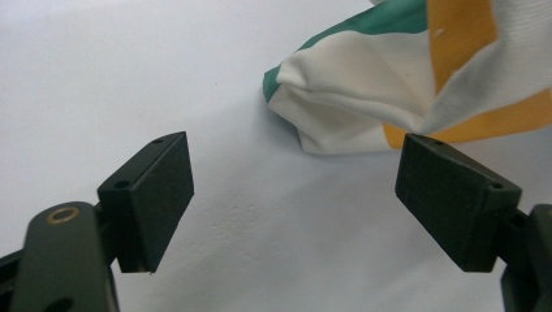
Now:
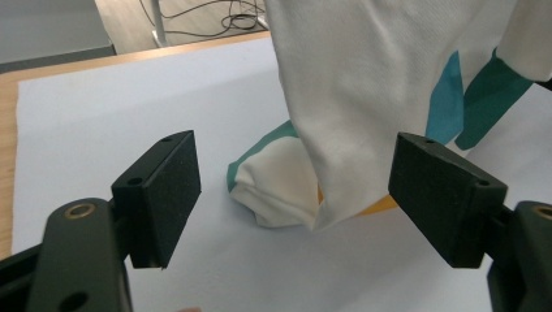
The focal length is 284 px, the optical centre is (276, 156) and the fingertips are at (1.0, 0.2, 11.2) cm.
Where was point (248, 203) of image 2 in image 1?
[292, 117]
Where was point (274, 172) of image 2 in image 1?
[336, 61]
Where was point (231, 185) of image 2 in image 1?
[270, 91]
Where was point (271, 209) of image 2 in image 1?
[324, 126]
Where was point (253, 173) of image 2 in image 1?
[303, 67]
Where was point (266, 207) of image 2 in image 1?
[317, 122]
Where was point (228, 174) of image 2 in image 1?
[264, 84]
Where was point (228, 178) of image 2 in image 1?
[265, 87]
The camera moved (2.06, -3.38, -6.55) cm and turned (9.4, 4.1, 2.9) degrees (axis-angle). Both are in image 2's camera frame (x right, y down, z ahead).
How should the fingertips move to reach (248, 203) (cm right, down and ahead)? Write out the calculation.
In image 1: (292, 117)
Lens distortion: small
Without the rotation = (292, 117) rotated by (-9.4, -4.1, -2.9) degrees = (271, 164)
Shift in y = 164 − 203 = -39 px
Pixels from centre = 164 − 156 = 8 px
Depth = (focal length × move down − pixels from centre × move ahead) / shift = (284 × (-3.38) − 8 × (-6.55)) / (-39) = (-959.92 − (-52.4)) / (-39) = -907.52 / (-39) = 23.3 cm
Right of the camera = (x − centre x) × depth / focal length = (248 − 276) × 23.3 / 284 = -2.3 cm
Down from the camera = (y − centre y) × depth / focal length = (203 − 156) × 23.3 / 284 = 3.9 cm
Offset = (right, down, depth) − fingertips = (-2.3, 3.9, 23.3) − (1.0, 0.2, 11.2) = (-3.3, 3.7, 12.1) cm
Is that point where the fingertips would close? no
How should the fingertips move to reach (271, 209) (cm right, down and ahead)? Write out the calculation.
In image 1: (324, 126)
Lens distortion: small
Without the rotation = (324, 126) rotated by (-9.4, -4.1, -2.9) degrees = (303, 171)
Shift in y = 171 − 209 = -38 px
Pixels from centre = 171 − 156 = 15 px
Depth = (focal length × move down − pixels from centre × move ahead) / shift = (284 × (-3.38) − 15 × (-6.55)) / (-38) = (-959.92 − (-98.25)) / (-38) = -861.67 / (-38) = 22.7 cm
Right of the camera = (x − centre x) × depth / focal length = (271 − 276) × 22.7 / 284 = -0.4 cm
Down from the camera = (y − centre y) × depth / focal length = (209 − 156) × 22.7 / 284 = 4.2 cm
Offset = (right, down, depth) − fingertips = (-0.4, 4.2, 22.7) − (1.0, 0.2, 11.2) = (-1.4, 4.0, 11.5) cm
Is that point where the fingertips would close? no
